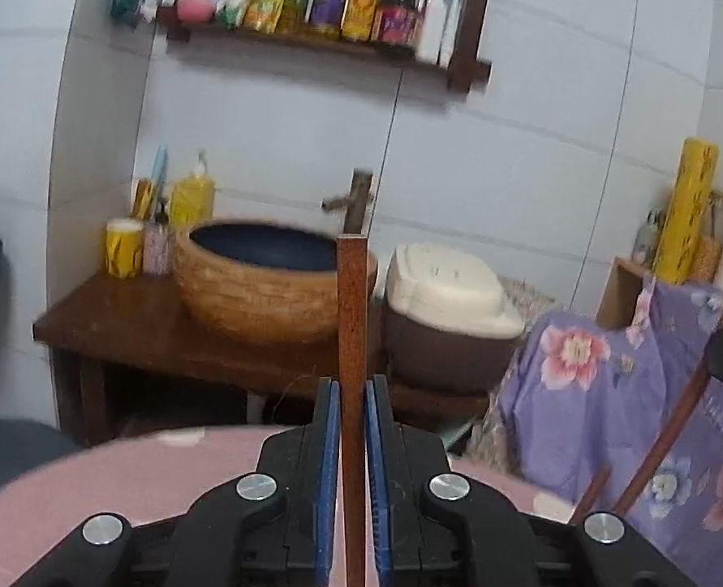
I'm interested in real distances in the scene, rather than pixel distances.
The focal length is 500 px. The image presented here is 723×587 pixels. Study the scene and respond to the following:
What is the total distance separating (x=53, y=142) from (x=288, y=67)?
564 mm

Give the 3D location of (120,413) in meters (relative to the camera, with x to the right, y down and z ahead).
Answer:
(-0.455, 0.233, 0.850)

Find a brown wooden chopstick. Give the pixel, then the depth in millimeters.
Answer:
(352, 337), 110 millimeters

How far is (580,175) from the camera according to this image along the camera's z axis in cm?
117.2

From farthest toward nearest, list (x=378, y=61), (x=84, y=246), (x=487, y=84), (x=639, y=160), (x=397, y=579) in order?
(x=639, y=160) > (x=487, y=84) > (x=378, y=61) > (x=84, y=246) > (x=397, y=579)

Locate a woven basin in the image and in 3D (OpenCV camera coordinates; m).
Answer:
[271, 280], at (-0.137, -0.019, 0.749)

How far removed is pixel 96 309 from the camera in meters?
0.815

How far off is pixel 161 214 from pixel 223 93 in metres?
0.311

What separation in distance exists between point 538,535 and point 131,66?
111.2cm

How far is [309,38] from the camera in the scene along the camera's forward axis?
93.4 cm

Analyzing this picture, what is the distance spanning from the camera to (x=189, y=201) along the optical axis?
1.043 m

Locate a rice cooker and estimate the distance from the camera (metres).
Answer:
(449, 321), 0.730 metres

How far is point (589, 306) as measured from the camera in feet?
4.268

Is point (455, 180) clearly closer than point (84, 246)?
No

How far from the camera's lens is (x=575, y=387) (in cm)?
79.1

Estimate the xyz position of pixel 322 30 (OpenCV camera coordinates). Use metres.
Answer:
(-0.080, -0.550, 0.938)

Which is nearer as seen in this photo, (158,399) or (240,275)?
(240,275)

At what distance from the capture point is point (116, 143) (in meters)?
0.942

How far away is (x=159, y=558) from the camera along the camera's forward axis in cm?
6.9

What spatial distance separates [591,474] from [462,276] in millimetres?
434
